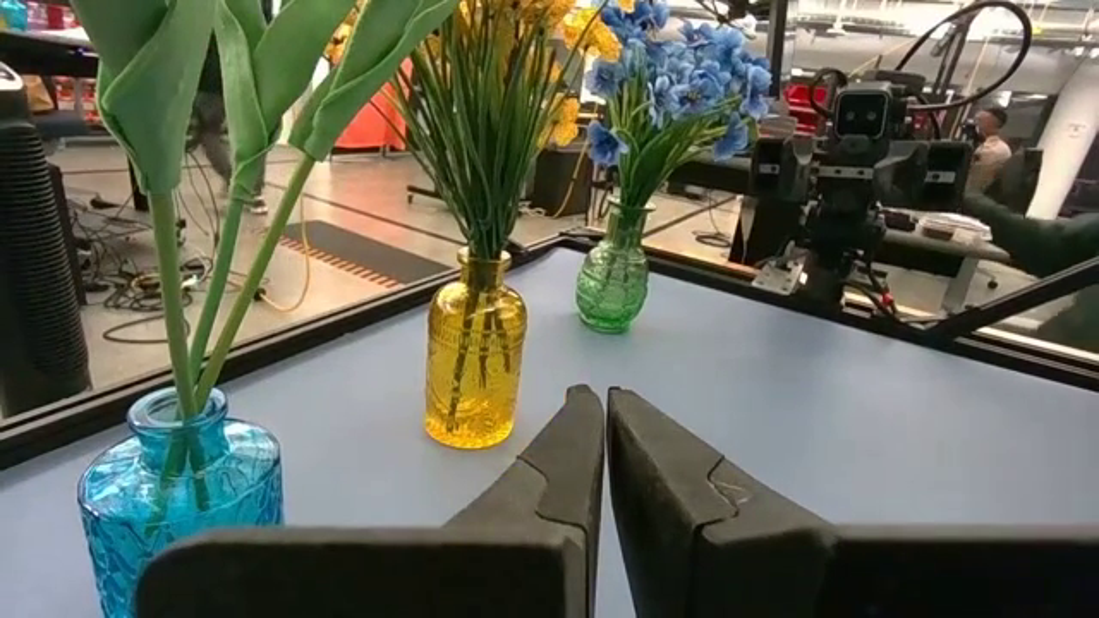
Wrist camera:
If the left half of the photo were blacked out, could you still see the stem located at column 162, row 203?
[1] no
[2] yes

[1]

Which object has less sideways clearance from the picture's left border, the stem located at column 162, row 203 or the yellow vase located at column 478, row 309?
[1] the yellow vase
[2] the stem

[2]

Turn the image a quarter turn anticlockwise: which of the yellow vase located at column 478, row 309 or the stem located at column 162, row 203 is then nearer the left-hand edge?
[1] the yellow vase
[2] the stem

[2]

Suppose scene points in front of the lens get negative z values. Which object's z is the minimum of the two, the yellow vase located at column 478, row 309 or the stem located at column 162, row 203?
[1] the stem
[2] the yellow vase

[2]

